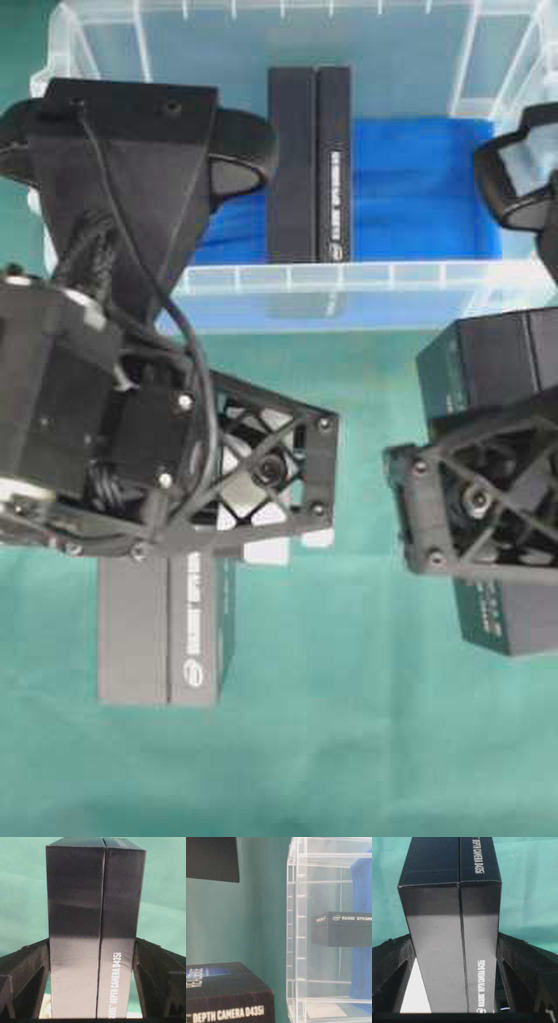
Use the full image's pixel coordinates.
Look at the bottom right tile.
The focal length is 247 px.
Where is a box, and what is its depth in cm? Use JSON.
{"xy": [452, 934], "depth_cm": 13.8}
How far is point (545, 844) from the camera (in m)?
0.429
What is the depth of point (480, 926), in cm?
13.4
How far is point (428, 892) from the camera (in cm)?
11.7
